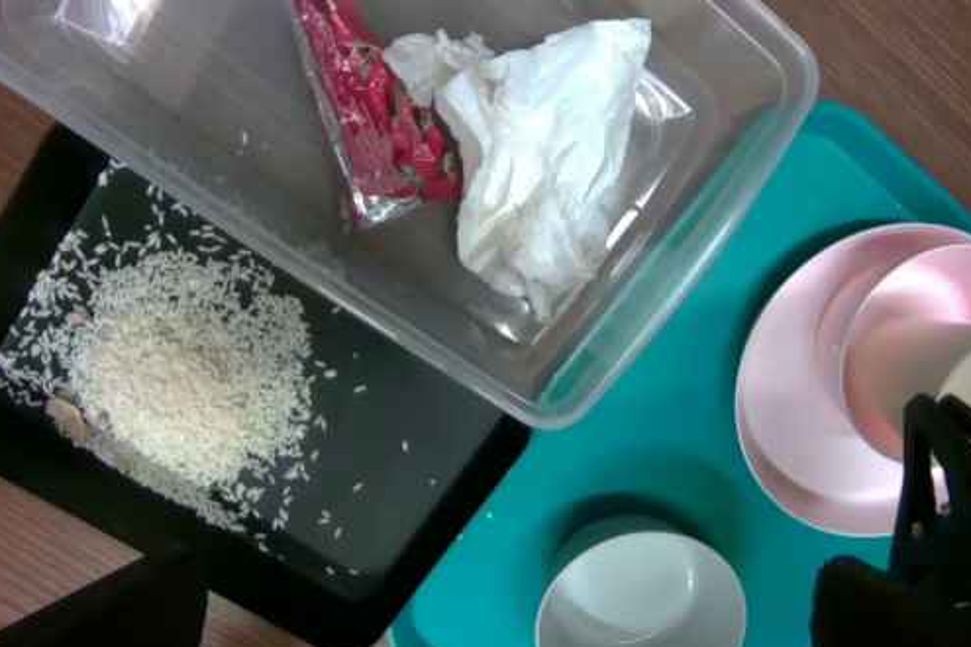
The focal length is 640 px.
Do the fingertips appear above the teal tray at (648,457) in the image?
no
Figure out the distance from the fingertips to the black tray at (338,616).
33.1 centimeters
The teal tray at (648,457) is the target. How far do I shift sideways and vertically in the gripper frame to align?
right: 8.2 centimeters, down: 15.4 centimeters
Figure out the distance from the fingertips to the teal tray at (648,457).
30.3 centimeters
